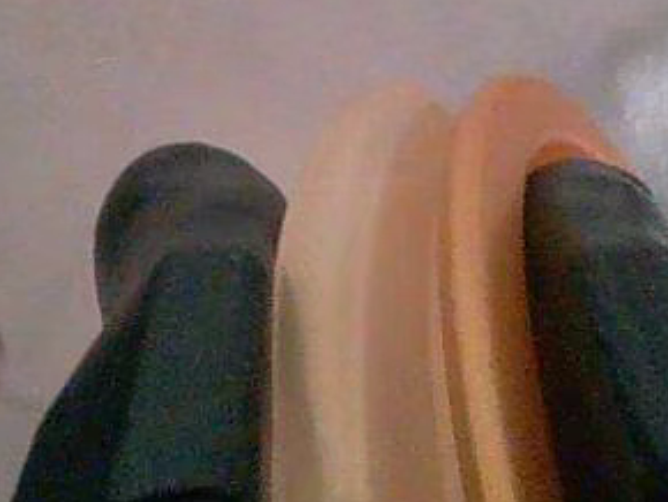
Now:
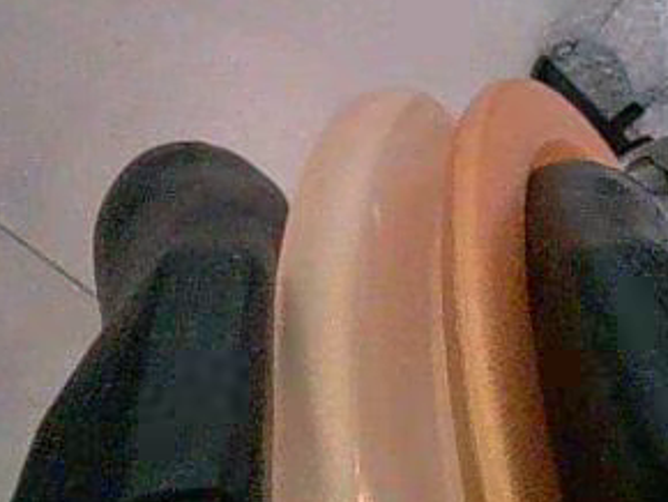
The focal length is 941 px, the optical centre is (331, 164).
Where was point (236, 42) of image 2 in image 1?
hidden
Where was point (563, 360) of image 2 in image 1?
on the gripper
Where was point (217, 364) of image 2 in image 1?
on the gripper
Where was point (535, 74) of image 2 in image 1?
hidden
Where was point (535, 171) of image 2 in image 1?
on the gripper
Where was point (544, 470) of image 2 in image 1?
on the gripper
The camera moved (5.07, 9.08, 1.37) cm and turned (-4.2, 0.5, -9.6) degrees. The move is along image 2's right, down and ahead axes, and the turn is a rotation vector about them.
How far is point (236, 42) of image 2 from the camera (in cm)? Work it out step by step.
Same point in image 1: hidden, so can't triangulate
Estimated depth ~ 67.3 cm
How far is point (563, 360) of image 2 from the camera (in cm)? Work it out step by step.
Same point in image 1: it moves with the camera, so can't triangulate
Estimated depth ~ 7.2 cm
